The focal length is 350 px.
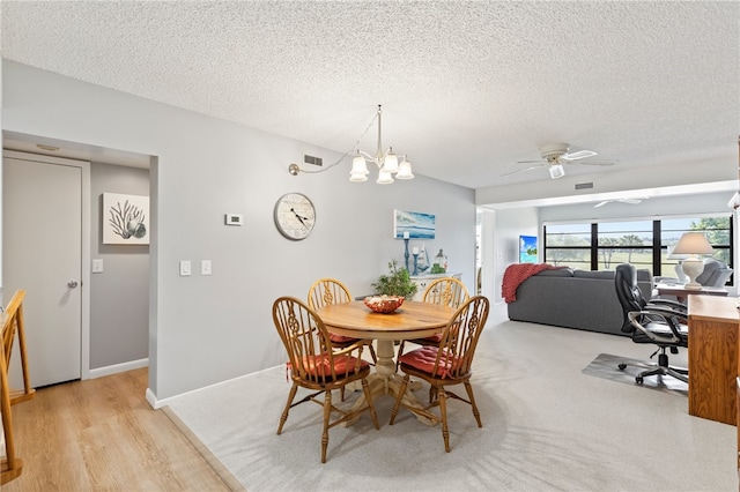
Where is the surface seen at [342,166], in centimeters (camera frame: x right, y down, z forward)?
(-32, -93, 410)

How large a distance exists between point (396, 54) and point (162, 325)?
101 inches

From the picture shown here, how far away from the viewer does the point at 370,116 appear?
3.02 meters

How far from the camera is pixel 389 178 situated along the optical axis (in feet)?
8.85

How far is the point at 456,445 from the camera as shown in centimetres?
211

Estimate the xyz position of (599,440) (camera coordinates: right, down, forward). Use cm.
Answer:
(143, 121, 216)

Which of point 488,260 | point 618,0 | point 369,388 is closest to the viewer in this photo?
point 618,0

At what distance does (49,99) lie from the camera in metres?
2.25

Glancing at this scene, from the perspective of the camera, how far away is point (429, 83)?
2.43m

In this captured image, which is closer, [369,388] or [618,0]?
[618,0]

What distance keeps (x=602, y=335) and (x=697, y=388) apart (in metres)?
2.45

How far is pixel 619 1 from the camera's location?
1625mm

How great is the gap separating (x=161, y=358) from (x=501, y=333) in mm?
4158

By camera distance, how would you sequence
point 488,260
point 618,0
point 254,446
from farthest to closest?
point 488,260 > point 254,446 > point 618,0

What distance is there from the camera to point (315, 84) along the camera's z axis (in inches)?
96.7

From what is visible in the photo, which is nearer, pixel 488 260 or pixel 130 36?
pixel 130 36

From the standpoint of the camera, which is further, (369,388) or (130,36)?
(369,388)

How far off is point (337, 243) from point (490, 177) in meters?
2.88

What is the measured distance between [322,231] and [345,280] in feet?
2.17

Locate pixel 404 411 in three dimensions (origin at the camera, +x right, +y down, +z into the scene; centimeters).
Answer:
(25, 122, 255)

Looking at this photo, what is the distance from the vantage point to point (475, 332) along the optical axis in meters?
2.17

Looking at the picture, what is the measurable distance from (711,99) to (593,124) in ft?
2.56

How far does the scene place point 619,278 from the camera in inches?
130
